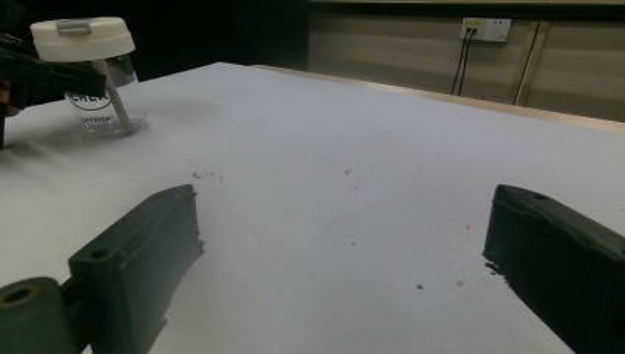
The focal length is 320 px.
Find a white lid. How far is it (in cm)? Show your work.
Location: (74, 40)
Edges: (81, 20), (83, 61)
Size in pixels = √((83 − 81)² + (61 − 20)²) = 41 px
True size ≈ 3.6 cm
Distance = focal length × true size / size in pixels = 320 × 3.6 / 41 = 28.1 cm
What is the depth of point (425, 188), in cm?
25.3
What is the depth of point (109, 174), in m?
0.287
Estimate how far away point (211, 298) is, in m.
0.172
